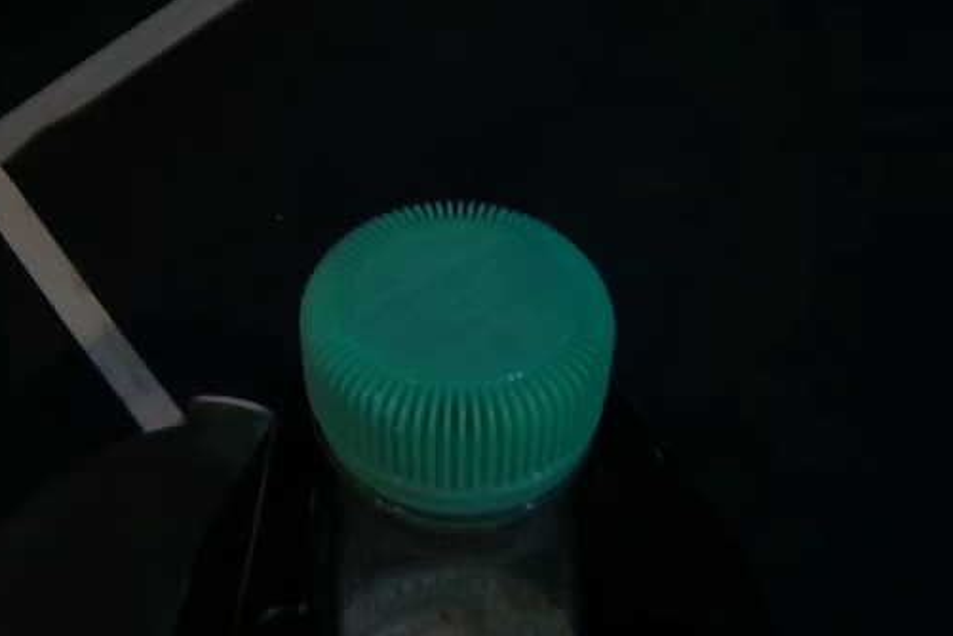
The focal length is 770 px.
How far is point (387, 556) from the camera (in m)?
0.08
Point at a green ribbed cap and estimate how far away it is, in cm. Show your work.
Position in the image: (457, 324)
Opposite edges: (457, 204), (457, 515)
Size in the image = 515 - 204 = 311 px
Actual size ≈ 2.9 cm
Distance from the camera = focal length · actual size / size in the image = 770 · 2.9 / 311 = 7.2 cm
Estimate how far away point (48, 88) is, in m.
0.60
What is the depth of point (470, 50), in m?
0.60
